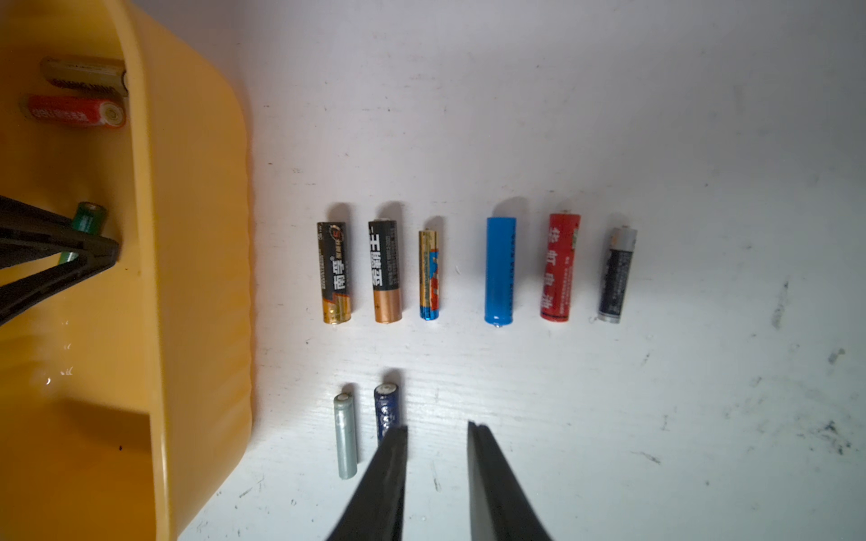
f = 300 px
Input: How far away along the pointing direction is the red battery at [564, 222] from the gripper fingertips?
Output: 6.8 centimetres
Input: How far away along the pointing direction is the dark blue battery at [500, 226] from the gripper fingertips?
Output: 7.1 centimetres
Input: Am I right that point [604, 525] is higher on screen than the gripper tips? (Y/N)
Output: N
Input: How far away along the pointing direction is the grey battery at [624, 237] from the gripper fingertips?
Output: 6.8 centimetres
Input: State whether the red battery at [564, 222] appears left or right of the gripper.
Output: Right
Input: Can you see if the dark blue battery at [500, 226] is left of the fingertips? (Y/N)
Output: N
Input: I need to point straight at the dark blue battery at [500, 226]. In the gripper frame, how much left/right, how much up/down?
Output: Right 3.1 centimetres, then up 4.2 centimetres
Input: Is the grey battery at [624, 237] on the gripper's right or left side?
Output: Right
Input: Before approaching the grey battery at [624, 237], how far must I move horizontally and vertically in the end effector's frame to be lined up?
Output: Right 8.6 centimetres, then up 3.8 centimetres
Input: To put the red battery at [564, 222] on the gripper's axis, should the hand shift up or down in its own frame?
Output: Up
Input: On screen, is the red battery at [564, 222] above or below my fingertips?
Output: Above
